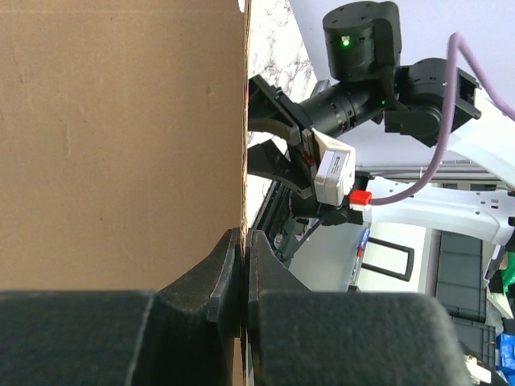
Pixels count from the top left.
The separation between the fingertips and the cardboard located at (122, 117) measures 9.8 cm.
